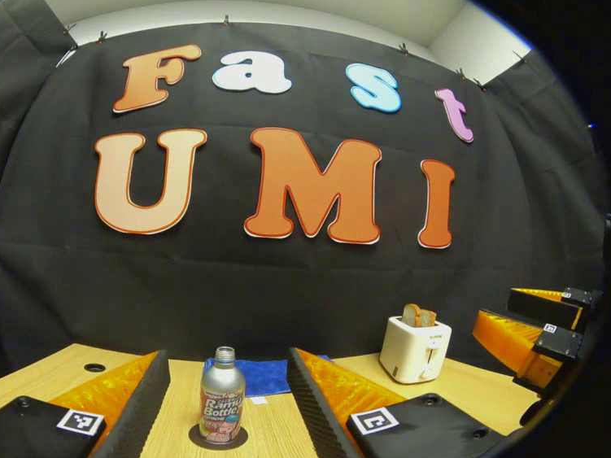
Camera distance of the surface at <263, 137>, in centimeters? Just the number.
65.3
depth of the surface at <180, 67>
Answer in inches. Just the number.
25.3
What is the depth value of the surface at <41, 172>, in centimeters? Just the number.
46.6
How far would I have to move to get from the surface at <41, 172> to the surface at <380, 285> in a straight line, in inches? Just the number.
44.4
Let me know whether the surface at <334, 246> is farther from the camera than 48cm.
Yes
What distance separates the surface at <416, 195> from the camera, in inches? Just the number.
31.7
